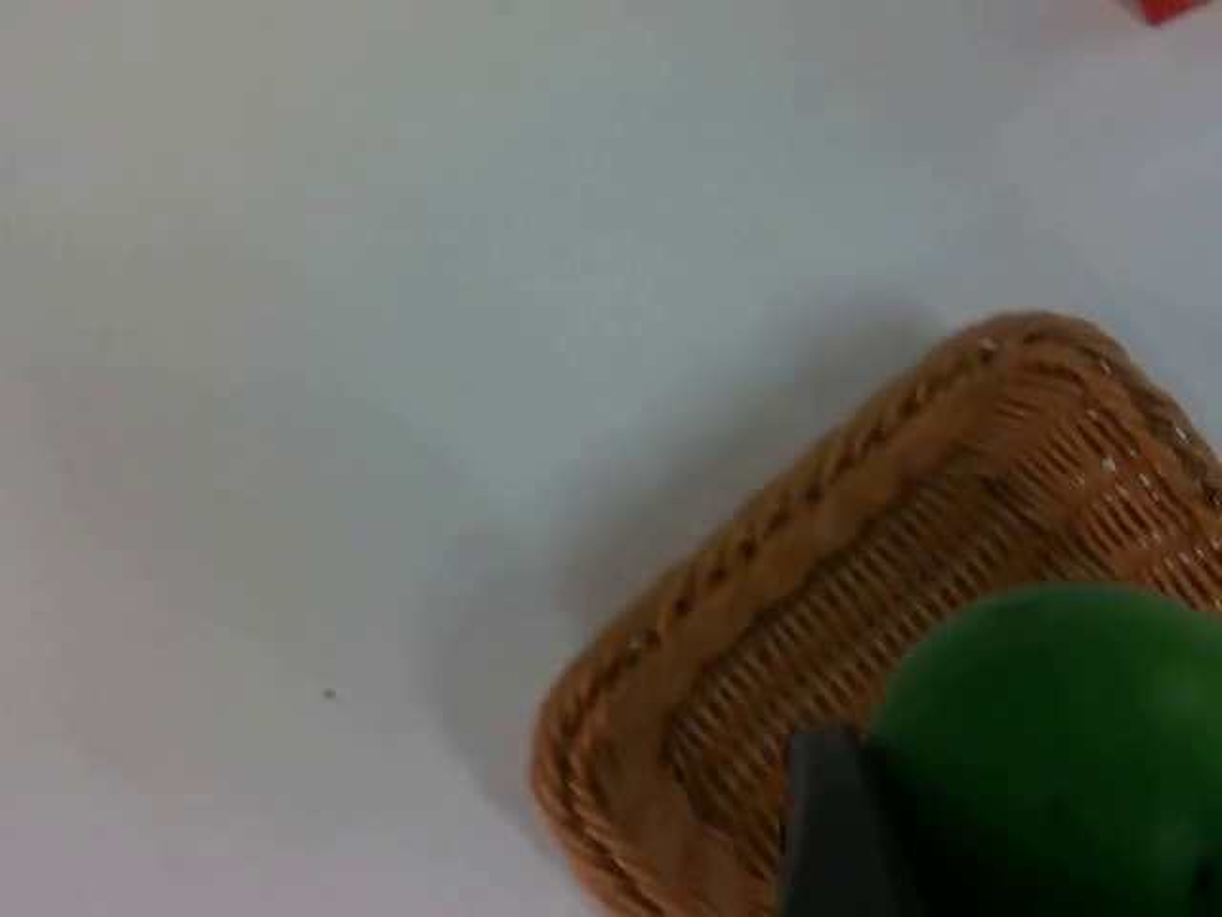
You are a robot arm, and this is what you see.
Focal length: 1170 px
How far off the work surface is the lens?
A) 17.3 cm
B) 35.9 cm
B
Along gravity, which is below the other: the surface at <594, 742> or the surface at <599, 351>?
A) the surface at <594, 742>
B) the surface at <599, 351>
B
